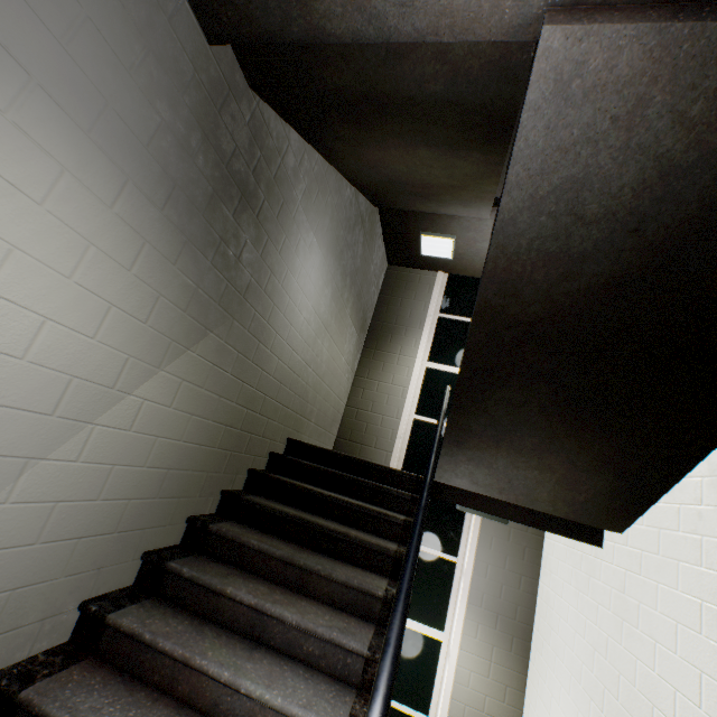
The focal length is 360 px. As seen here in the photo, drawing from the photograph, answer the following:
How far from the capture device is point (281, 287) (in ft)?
9.60

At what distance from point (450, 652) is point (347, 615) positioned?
10.9 ft

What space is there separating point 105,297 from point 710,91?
7.83 ft

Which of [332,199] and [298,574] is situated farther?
[332,199]

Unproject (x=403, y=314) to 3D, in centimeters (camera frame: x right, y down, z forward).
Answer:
(75, -73, 594)

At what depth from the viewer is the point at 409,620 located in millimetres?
4633

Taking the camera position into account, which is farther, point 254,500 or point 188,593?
point 254,500

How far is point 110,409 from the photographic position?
1651 millimetres

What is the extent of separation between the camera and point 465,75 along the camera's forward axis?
1703 millimetres

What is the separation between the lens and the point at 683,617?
81.0 inches

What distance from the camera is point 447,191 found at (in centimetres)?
357

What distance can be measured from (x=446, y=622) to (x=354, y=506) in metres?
3.06

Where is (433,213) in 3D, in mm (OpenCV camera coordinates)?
(1007, -1962, 4848)

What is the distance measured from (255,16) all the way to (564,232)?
5.49ft

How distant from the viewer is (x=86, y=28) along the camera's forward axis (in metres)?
1.25

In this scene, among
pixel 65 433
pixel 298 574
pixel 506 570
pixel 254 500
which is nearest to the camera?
pixel 65 433

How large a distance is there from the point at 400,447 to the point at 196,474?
11.3 feet

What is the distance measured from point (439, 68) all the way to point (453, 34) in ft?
0.93

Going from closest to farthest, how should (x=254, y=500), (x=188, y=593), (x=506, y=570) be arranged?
(x=188, y=593) < (x=254, y=500) < (x=506, y=570)

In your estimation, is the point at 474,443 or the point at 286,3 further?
the point at 474,443

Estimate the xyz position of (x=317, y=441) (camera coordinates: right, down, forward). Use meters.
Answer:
(-0.53, 1.08, 4.65)

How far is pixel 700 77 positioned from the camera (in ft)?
3.99

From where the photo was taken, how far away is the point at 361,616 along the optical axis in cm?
204
